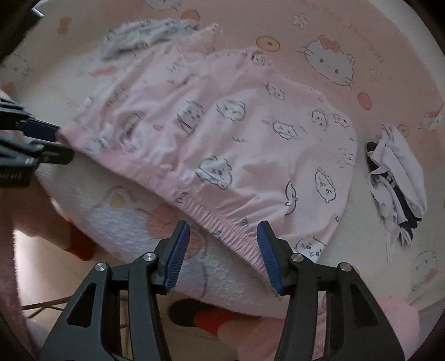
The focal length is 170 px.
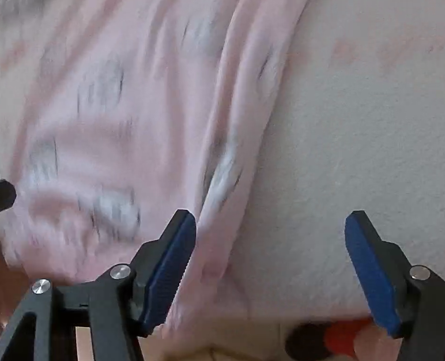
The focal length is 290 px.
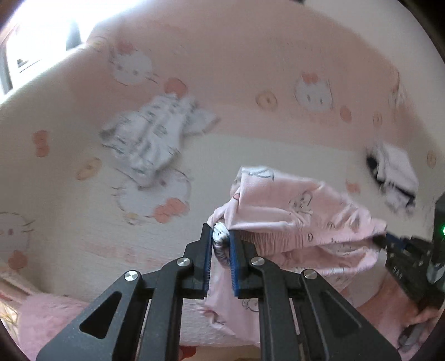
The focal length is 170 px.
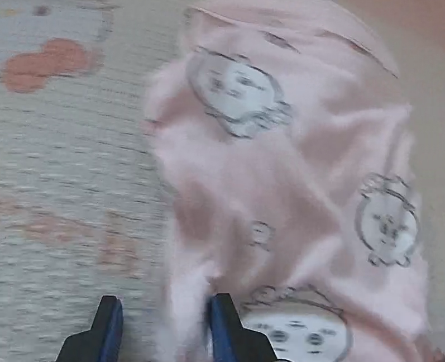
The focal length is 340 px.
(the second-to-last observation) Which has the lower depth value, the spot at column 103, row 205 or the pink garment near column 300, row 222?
The nearer one is the pink garment near column 300, row 222.

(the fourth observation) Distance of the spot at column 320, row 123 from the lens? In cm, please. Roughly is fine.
14 cm from the camera.

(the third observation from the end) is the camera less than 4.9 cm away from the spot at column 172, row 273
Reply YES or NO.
NO

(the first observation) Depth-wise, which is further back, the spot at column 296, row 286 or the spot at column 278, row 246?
The spot at column 278, row 246 is more distant.

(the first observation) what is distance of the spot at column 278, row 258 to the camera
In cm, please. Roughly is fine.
I'd say 8 cm.

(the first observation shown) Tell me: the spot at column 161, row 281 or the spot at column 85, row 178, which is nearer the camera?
I'd say the spot at column 161, row 281.

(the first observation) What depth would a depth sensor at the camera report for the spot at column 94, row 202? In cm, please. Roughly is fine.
Roughly 13 cm from the viewpoint.

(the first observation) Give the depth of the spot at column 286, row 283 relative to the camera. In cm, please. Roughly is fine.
It's roughly 6 cm from the lens.

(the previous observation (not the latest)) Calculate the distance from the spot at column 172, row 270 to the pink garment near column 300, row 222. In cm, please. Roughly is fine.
I'd say 10 cm.

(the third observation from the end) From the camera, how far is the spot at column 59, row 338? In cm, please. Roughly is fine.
The depth is 6 cm.

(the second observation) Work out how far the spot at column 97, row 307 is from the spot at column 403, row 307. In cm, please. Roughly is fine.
Roughly 8 cm.

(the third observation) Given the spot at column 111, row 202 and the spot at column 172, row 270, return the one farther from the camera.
The spot at column 111, row 202 sits farther back.

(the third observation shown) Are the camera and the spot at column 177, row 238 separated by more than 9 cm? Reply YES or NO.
YES

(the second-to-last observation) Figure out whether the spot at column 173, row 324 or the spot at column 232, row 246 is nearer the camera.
I'd say the spot at column 173, row 324.

